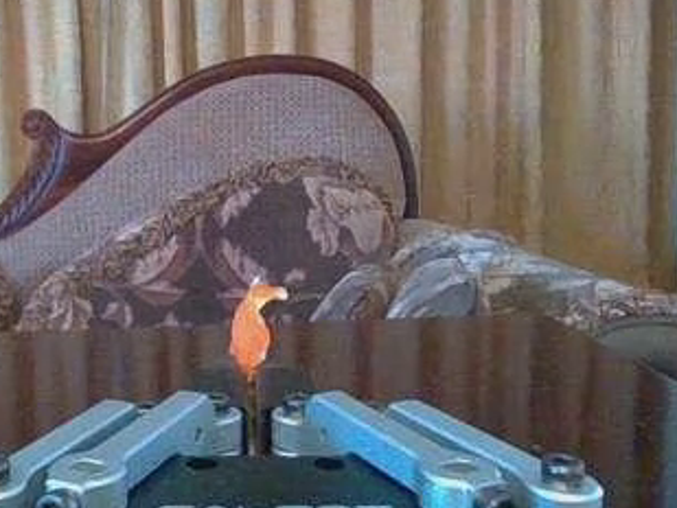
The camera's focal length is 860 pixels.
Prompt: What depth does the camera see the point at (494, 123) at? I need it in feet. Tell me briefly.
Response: 8.3 ft, roughly.

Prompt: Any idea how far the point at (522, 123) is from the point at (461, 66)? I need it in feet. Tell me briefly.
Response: Roughly 0.8 ft in a straight line.

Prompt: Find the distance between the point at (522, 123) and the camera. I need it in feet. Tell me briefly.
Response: Approximately 8.2 ft.

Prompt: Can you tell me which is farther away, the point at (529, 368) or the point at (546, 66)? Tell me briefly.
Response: The point at (546, 66), by depth.

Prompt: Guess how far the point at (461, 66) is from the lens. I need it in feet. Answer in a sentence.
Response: It's roughly 8.1 ft from the lens.

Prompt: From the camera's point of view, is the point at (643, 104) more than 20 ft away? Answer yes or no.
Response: no

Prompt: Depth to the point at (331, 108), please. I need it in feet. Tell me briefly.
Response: Looks like 5.9 ft.

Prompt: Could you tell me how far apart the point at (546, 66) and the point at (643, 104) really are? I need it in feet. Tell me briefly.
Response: Estimated: 1.0 ft.

